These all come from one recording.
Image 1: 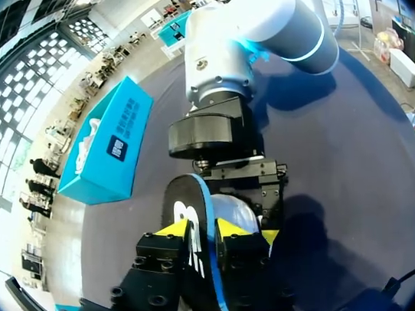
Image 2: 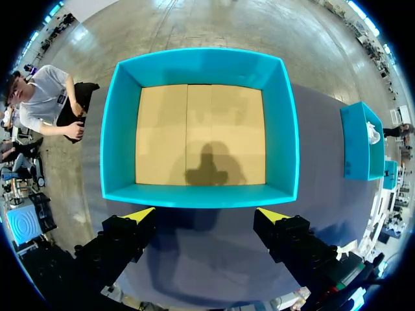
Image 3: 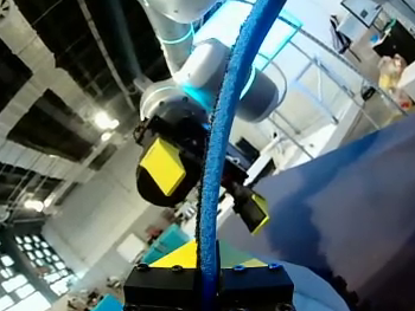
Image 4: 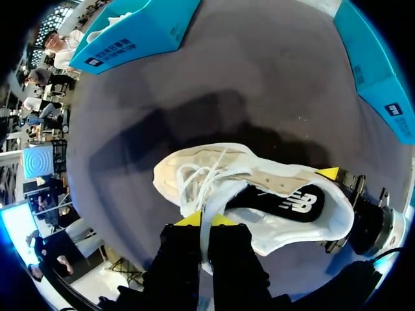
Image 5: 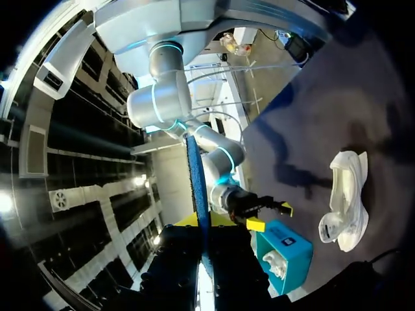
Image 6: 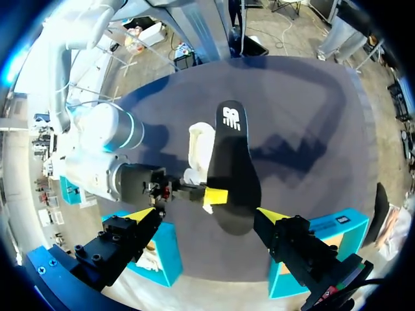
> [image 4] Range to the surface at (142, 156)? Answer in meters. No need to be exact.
I'd estimate 0.26 m.
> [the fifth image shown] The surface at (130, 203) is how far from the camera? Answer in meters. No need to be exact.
Approximately 5.44 m.
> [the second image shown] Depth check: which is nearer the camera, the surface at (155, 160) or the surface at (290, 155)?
The surface at (290, 155), I think.
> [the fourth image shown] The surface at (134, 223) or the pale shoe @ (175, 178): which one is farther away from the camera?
The surface at (134, 223) lies farther out.
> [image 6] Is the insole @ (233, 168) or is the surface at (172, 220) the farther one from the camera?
The surface at (172, 220) sits farther back.
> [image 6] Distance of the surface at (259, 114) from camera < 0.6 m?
Yep
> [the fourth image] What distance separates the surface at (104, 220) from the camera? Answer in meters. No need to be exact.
About 0.34 m from the camera.
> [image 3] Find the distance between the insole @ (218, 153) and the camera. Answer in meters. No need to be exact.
Roughly 0.08 m from the viewpoint.
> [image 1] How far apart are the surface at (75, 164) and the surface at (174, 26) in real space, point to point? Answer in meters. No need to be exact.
Approximately 1.13 m.
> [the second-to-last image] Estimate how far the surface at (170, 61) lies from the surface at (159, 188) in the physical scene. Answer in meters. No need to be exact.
Estimated: 7.37 m.
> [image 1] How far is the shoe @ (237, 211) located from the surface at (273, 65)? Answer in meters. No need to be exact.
I get 0.36 m.
